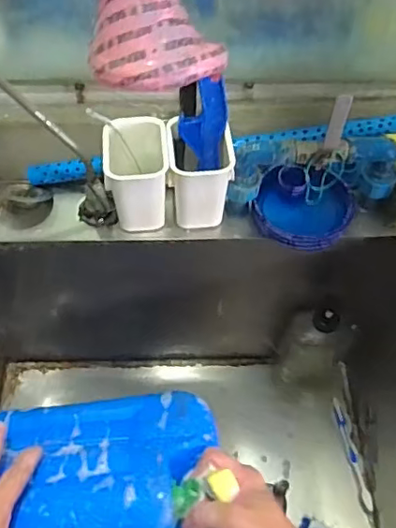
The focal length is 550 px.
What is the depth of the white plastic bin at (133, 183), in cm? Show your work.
Edge pixels: (132, 117), (139, 233)
Physical span ≈ 13.7 cm
Apparent span = sqrt((139 - 132)^2 + (233 - 117)^2) = 116 px
Distance = focal length * physical span / apparent span = 550 * 13.7 / 116 = 65.0 cm
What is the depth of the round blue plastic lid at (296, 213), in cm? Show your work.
Edge pixels: (250, 206), (354, 206)
Physical span ≈ 12.8 cm
Apparent span = 354 - 250 = 104 px
Distance = focal length * physical span / apparent span = 550 * 12.8 / 104 = 67.7 cm
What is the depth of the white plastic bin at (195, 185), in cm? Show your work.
Edge pixels: (178, 116), (181, 228)
Physical span ≈ 13.1 cm
Apparent span = sqrt((181 - 178)^2 + (228 - 116)^2) = 112 px
Distance = focal length * physical span / apparent span = 550 * 13.1 / 112 = 64.3 cm
